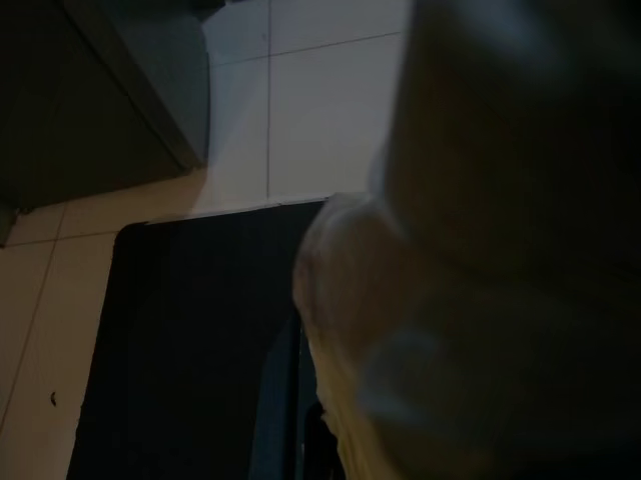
How far does the camera sit from the spot at pixel (489, 14)? (in centimetres) No need to be exact.
9 cm
I want to know how far the spot at pixel (497, 367) is from the camera. (in centimetres) No need to be exact.
7 cm
Estimate how far the spot at pixel (470, 364) lies from the spot at pixel (459, 82) in the physical scene. (in centimetres) No need to be exact.
6 cm
What depth does the camera see the spot at pixel (446, 151) at? (in centimetres) No need to be exact.
9 cm
Depth estimate for the spot at pixel (470, 364), please. (in centimetres) No need to be exact.
7 cm
what depth is the spot at pixel (427, 167) at
(in centimetres) No need to be exact.
9 cm
How far away from the viewer does the spot at pixel (298, 423) sit? (in centimetres) No need to be exact.
6 cm
What distance is the spot at pixel (459, 82) from the camera at? (in centimetres) No need to be exact.
9 cm
